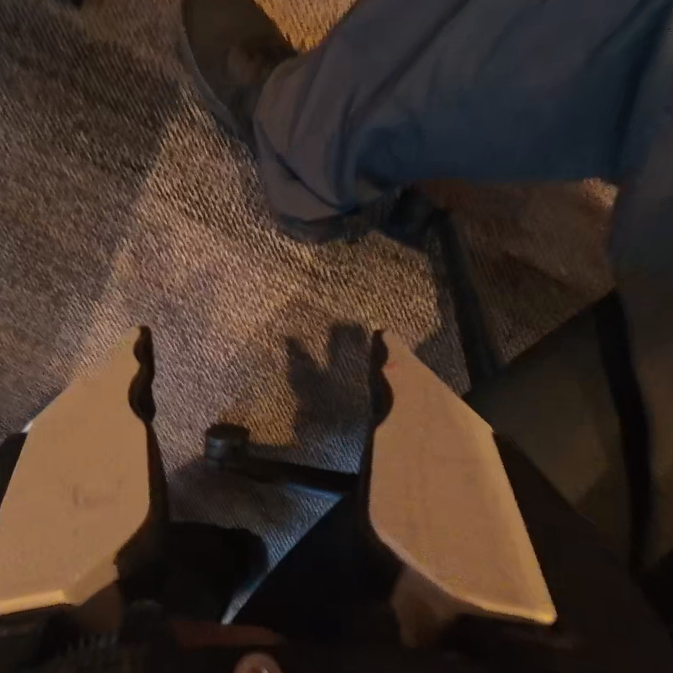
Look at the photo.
shallower of the spot at pixel <483, 506> and the spot at pixel <666, 106>: The spot at pixel <483, 506>
the spot at pixel <259, 490> minus the spot at pixel <163, 5> depth: 11.9 centimetres
the spot at pixel <547, 500> range from camera: 8.1 centimetres
camera proximity the spot at pixel <643, 432> vs the spot at pixel <400, 0>: The spot at pixel <643, 432>
Distance (the spot at pixel <483, 506>, the spot at pixel <666, 106>): 17.3 centimetres
Euclidean the spot at pixel <547, 500>–the spot at pixel <400, 0>: 29.1 centimetres
3D distance between the spot at pixel <259, 490> and the spot at pixel <643, 432>: 58.1 centimetres
